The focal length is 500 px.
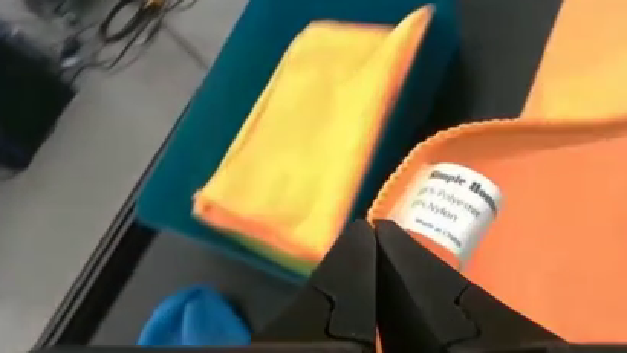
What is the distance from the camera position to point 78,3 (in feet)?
9.215

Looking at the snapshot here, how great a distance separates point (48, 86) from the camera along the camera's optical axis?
235.5 cm

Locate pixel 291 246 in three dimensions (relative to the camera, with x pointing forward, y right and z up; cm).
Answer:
(33.8, -1.5, -4.8)

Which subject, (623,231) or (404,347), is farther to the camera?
(623,231)

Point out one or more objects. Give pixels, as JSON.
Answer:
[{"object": "white label", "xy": [450, 211]}]

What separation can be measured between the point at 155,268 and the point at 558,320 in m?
0.336

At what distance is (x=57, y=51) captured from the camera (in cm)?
260.9

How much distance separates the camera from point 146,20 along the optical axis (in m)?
2.408

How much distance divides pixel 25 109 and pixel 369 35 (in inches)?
93.93

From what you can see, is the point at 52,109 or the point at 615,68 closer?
the point at 615,68

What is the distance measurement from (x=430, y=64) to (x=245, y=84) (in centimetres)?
18.1

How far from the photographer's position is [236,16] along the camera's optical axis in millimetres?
2080

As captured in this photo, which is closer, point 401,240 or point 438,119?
point 401,240

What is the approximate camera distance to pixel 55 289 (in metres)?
1.798

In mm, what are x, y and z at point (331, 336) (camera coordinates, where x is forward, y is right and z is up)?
(60, 2, -19)

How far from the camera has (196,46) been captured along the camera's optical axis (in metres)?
2.115

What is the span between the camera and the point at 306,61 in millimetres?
417

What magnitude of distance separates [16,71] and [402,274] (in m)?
2.585
